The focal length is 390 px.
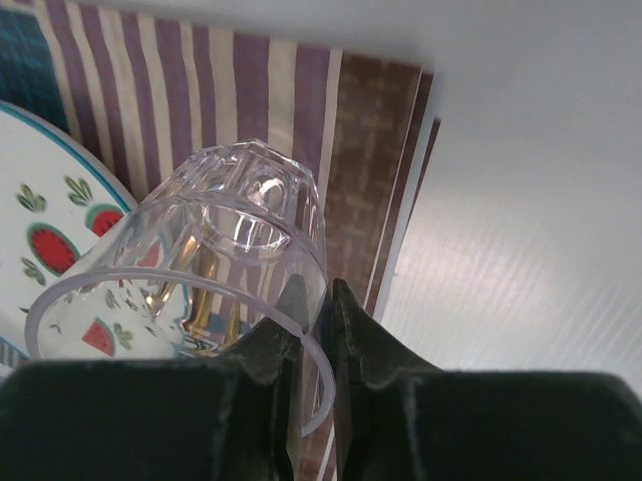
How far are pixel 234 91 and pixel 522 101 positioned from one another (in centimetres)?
11.2

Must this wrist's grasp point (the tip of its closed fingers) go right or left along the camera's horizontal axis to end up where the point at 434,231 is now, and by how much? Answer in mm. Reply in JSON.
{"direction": "right", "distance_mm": 50}

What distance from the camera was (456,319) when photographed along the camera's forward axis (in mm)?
190

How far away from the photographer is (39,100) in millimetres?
199

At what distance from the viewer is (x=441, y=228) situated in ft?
0.557

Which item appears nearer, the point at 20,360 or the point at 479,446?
the point at 479,446

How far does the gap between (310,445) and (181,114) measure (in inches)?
9.02

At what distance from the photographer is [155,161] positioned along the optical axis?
0.643ft

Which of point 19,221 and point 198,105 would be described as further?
point 19,221

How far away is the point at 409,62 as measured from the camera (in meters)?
0.142

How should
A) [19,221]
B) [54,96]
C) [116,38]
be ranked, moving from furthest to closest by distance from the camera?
[19,221] → [54,96] → [116,38]

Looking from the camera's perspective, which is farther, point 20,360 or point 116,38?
point 20,360

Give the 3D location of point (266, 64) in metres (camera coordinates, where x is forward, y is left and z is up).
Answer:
(0.153, 0.023, 0.069)

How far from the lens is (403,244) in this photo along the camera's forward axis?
17.8cm

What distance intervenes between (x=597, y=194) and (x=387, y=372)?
4.94 inches

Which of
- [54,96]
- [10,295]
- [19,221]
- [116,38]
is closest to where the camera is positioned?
[116,38]

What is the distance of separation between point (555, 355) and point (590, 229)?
66mm

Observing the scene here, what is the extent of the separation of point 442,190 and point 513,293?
0.190ft

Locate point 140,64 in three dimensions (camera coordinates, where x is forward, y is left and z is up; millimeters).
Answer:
(171, 81, 78)

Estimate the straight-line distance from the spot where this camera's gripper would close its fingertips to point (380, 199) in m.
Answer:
0.047

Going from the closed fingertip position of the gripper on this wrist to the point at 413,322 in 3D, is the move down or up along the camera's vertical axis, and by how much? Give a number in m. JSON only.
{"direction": "down", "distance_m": 0.025}

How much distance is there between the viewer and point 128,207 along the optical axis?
0.615ft

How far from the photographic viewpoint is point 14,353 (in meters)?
0.333

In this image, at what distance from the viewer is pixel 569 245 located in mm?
157

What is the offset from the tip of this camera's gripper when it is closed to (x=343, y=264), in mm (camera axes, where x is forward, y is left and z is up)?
(42, -11, 5)

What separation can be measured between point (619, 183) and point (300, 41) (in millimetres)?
129

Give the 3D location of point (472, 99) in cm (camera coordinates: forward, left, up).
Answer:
(14.2, -5.4, 5.1)
